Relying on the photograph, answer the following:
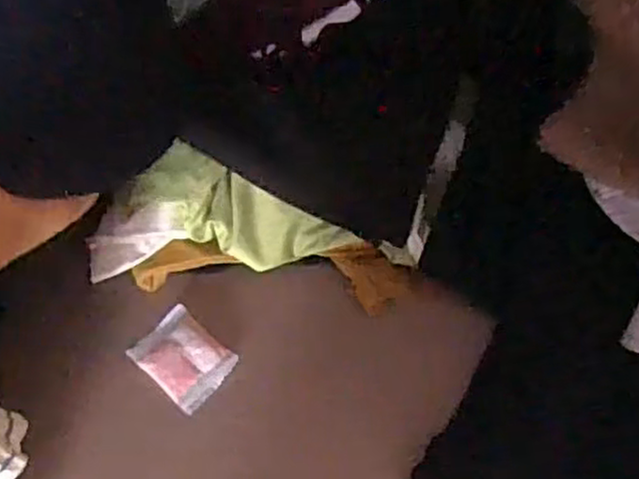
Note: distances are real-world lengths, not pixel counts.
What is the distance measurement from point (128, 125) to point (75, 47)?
0.129 ft

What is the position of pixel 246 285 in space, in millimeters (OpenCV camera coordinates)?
(-42, 27, 434)

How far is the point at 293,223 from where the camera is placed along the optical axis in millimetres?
405

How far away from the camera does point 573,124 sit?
407 mm

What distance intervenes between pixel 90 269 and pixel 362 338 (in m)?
0.16

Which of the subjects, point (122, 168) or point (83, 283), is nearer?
point (122, 168)

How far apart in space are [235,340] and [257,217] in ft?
0.25

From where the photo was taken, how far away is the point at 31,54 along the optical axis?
0.923 ft

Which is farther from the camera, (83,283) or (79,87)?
(83,283)

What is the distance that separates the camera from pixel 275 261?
40.7 centimetres

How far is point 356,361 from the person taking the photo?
16.81 inches

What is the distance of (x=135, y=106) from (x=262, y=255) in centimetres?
11.7

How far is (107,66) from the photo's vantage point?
0.31 meters

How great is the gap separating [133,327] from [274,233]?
99 mm

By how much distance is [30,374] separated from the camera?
0.40m

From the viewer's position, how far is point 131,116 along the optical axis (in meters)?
0.32

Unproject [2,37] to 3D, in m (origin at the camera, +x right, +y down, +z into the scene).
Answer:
(-0.114, -0.073, 0.271)

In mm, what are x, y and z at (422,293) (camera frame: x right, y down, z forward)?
(58, 30, 416)

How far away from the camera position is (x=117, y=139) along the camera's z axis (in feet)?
1.04

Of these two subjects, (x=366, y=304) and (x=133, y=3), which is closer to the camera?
(x=133, y=3)

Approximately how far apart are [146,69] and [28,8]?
59mm
